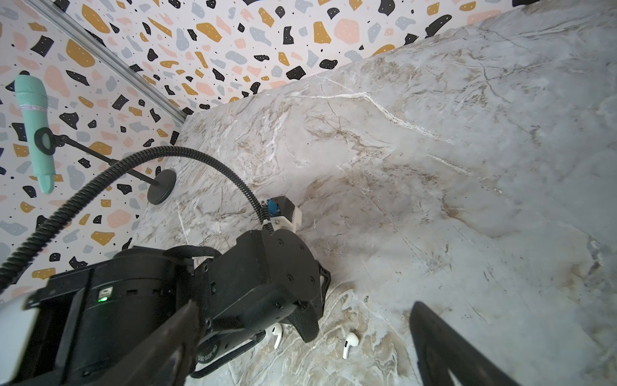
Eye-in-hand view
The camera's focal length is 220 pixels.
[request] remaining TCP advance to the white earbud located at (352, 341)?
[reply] around 11.4 centimetres
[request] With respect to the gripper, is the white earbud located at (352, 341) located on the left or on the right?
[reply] right
